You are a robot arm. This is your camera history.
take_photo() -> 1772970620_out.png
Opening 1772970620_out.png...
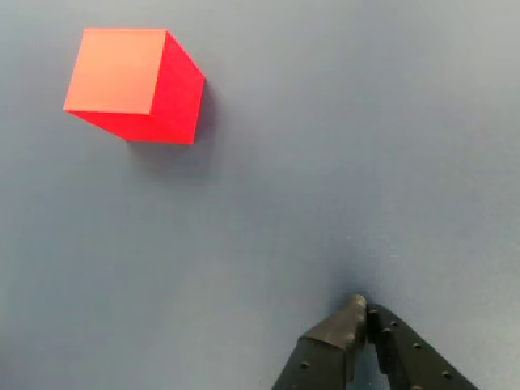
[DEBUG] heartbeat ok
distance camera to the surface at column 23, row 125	187 millimetres
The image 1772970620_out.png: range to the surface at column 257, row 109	155 millimetres
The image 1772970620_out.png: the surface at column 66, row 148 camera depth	178 millimetres
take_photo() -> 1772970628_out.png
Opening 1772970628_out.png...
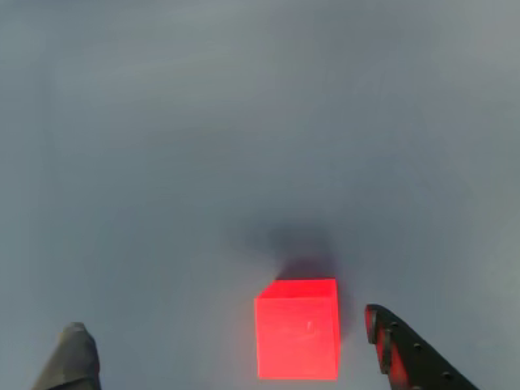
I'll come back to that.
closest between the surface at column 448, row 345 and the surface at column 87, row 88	The surface at column 448, row 345
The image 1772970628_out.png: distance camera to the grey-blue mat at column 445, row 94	140 millimetres
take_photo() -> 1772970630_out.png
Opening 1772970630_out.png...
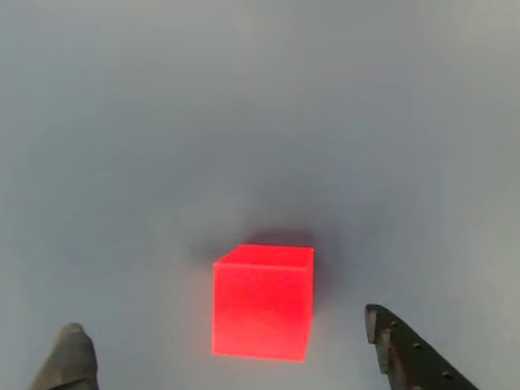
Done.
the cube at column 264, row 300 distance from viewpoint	123 millimetres
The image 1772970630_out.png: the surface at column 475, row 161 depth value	140 millimetres
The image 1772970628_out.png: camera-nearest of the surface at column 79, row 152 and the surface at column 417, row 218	The surface at column 417, row 218
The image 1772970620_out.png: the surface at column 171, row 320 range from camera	148 millimetres
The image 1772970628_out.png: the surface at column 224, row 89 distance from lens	170 millimetres
